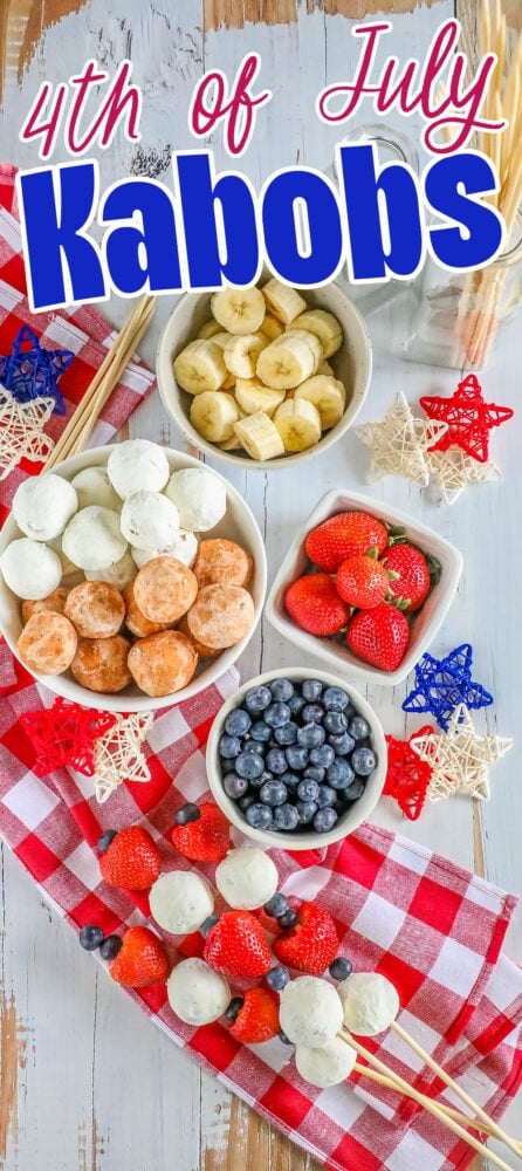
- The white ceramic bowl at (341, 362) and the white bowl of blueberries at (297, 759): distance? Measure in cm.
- Approx. 22.8 cm
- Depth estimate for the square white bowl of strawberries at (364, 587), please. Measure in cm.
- Approx. 83.4 cm
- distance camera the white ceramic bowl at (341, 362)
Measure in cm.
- Approx. 87.4 cm
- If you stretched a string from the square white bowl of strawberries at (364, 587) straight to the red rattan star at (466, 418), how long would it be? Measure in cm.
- Approx. 13.5 cm
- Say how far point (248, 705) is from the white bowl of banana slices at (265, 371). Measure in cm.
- Approx. 18.4 cm
